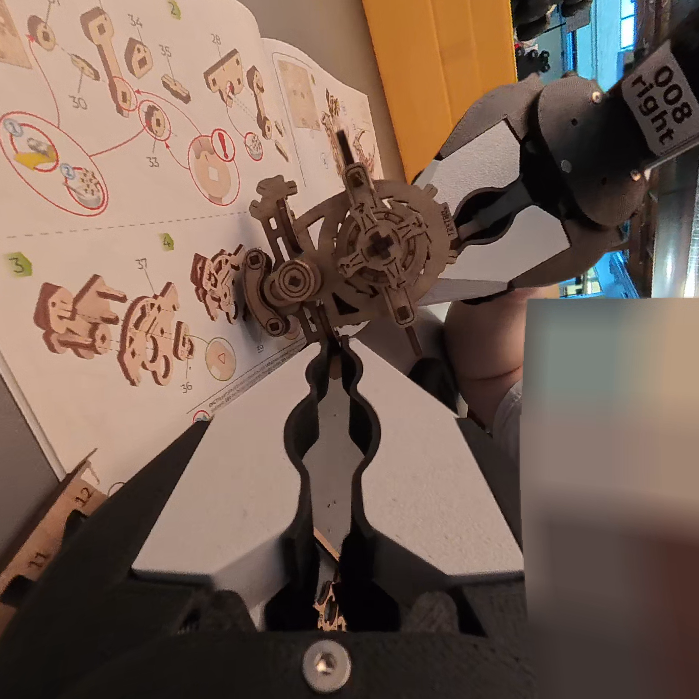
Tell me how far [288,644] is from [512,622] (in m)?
0.03

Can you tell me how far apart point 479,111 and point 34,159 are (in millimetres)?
168

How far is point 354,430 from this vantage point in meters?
0.11

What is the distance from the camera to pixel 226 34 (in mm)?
162

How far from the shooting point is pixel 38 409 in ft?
0.28

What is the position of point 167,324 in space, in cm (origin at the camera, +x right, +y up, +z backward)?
(-5.3, 0.7, -12.1)

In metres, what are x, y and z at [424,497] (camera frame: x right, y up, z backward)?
(0.014, -0.028, -0.075)

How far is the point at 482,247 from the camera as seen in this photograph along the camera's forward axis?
0.18 metres

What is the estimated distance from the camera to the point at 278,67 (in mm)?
199

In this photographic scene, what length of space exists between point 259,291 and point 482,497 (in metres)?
0.10

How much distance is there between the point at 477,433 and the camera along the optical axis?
0.299ft

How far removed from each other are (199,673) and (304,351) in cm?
8.6

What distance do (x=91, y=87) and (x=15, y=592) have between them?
119 mm

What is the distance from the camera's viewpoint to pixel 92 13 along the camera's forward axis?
0.11 metres

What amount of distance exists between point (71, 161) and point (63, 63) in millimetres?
24

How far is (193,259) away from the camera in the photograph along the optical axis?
13.3 cm

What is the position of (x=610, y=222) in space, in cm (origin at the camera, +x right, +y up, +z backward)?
(12.1, 5.7, -19.9)

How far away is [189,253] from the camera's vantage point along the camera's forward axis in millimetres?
132
